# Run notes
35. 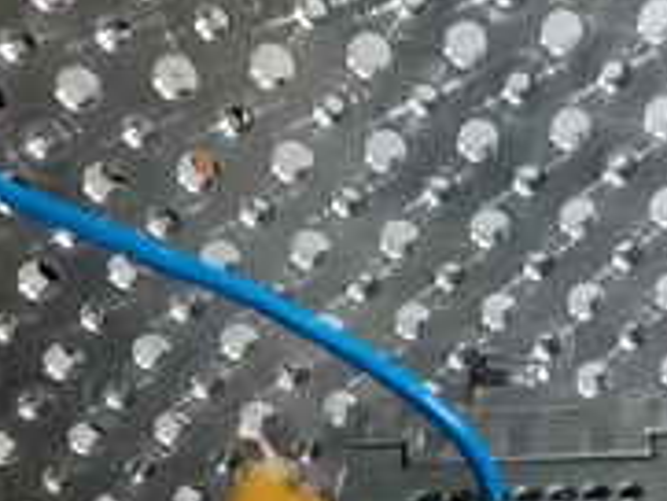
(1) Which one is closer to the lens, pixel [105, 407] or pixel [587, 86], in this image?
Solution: pixel [587, 86]
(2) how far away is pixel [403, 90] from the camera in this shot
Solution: 23.7 cm
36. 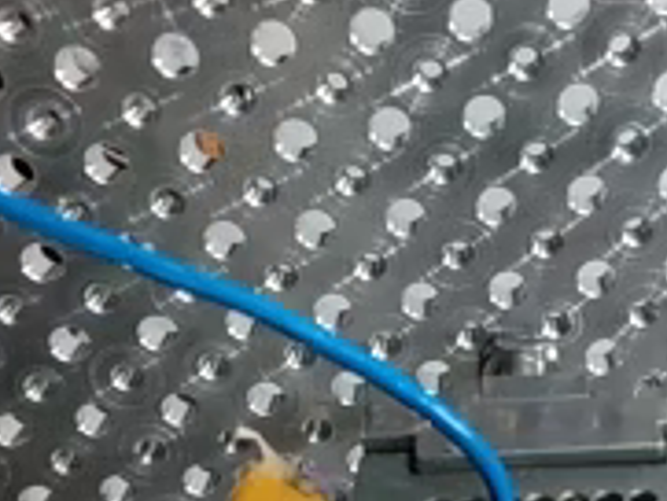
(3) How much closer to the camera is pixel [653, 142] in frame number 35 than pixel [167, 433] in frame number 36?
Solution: 3.7 cm
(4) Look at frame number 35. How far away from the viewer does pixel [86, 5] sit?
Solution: 23.9 cm
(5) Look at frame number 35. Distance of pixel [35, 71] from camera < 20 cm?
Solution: nope
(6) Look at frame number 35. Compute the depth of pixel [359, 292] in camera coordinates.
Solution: 25.6 cm
